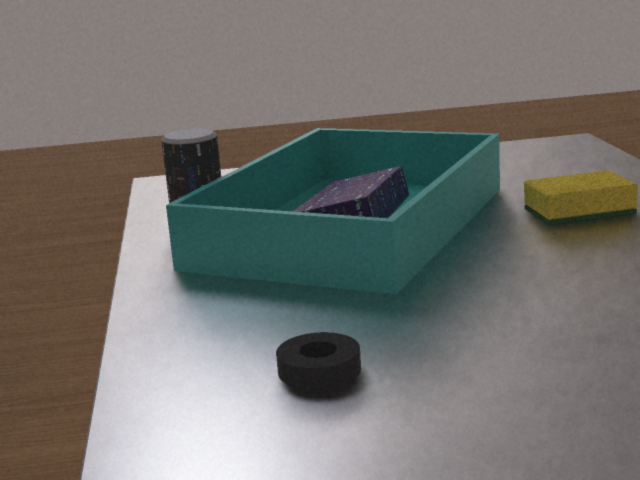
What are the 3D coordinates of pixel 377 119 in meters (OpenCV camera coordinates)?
(0.337, -0.705, 5.774)

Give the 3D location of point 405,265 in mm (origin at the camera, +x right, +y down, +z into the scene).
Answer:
(86, 26, 987)

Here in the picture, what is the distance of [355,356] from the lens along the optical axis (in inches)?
31.43

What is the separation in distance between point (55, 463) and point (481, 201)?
146.8 centimetres

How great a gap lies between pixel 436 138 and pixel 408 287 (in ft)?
1.21

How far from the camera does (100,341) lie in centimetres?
295.6

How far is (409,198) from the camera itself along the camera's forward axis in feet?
4.17

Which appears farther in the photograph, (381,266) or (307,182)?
(307,182)

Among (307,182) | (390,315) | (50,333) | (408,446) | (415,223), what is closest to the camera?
(408,446)

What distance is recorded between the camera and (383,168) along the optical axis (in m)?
1.34

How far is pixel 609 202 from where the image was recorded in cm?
114.5

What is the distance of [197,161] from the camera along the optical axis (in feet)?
3.77

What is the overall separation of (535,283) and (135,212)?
0.57 m

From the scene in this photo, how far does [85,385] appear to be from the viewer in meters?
2.68

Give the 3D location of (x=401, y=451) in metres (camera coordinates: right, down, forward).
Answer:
(0.057, 0.148, 0.689)

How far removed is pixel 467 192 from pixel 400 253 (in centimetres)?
22.3

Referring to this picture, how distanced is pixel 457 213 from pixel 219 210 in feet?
0.93

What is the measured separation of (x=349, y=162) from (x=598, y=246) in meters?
0.41

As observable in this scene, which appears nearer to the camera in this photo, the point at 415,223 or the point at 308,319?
the point at 308,319

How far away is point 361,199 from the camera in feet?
3.33

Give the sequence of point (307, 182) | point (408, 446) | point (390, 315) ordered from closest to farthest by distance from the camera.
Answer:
point (408, 446)
point (390, 315)
point (307, 182)

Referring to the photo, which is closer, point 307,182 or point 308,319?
point 308,319

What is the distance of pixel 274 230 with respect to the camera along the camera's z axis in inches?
39.62
